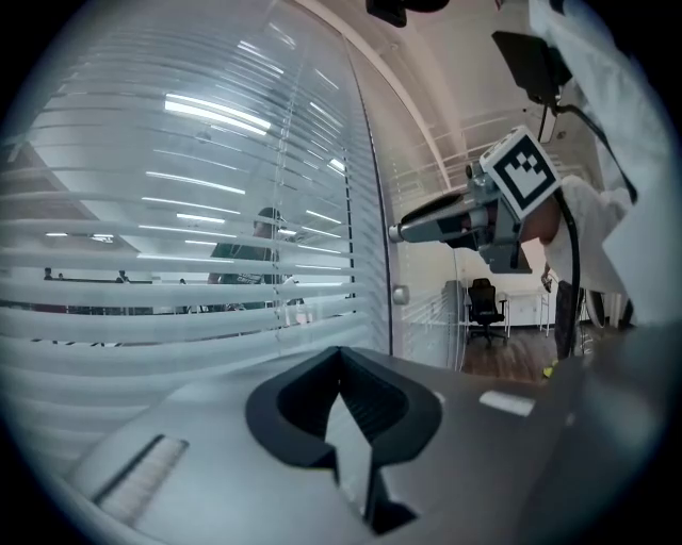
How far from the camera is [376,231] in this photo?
0.23 m

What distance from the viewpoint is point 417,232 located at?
18.4cm

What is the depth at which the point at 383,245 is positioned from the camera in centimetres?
23.4

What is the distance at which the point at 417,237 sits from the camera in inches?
7.45

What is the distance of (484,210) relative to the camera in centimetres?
12.8

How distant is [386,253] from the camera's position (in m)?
0.23

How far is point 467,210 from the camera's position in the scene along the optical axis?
0.445 ft

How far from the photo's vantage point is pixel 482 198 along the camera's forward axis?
12.5cm
